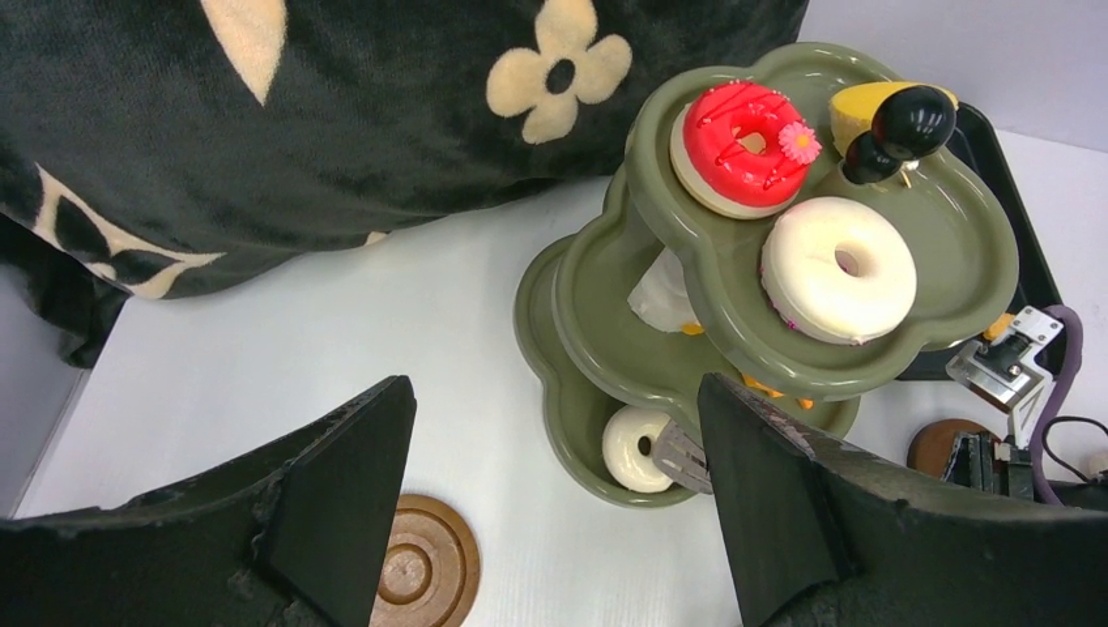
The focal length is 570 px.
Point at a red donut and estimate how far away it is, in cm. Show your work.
Pixel: (744, 179)
Endpoints: (695, 102), (792, 199)
Size in the image = √((792 − 695)² + (199 − 102)²) = 137 px
Actual size ≈ 6.4 cm
Depth = focal length × actual size ÷ size in the image = 570 × 6.4 ÷ 137 = 26.6 cm
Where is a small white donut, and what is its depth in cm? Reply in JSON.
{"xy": [636, 423], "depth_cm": 44.8}
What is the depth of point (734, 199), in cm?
25.8
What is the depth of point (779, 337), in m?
0.251
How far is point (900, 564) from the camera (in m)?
0.061
